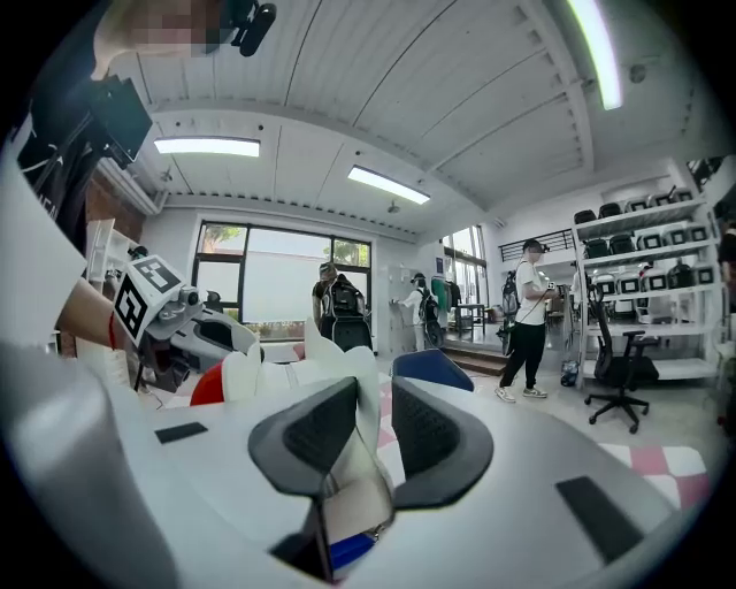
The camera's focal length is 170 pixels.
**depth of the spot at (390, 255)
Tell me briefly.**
Approximately 3.75 metres.

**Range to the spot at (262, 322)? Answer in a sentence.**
It's 2.70 metres away.

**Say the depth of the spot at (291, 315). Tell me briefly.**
Around 2.97 metres.

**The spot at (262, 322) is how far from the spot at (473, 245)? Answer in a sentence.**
I'd say 6.39 metres.

